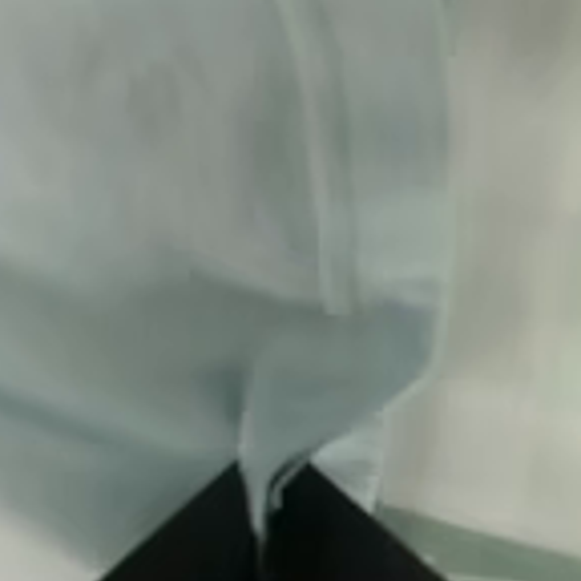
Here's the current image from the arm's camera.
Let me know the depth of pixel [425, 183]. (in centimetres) It's roughly 16.3 centimetres from the lens.
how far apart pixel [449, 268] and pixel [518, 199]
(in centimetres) Just about 2.1 centimetres.
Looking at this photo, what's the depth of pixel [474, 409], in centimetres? Around 19.4 centimetres.
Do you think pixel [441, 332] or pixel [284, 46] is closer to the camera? It looks like pixel [284, 46] is nearer.
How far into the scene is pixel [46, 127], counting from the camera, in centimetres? Its depth is about 17.6 centimetres.
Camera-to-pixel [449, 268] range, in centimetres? I'd estimate 17.2 centimetres.
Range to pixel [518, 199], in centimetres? About 15.6 centimetres.
